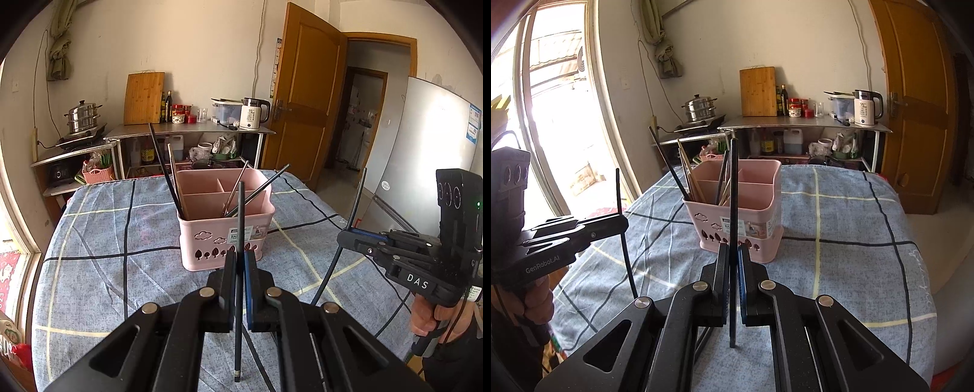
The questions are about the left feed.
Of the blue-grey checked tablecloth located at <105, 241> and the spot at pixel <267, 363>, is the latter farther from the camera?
no
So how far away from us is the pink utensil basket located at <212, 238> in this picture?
273 mm
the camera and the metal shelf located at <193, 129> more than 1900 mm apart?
no
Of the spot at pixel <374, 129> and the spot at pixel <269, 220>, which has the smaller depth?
the spot at pixel <269, 220>
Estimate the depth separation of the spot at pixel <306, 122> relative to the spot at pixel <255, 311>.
1419 mm
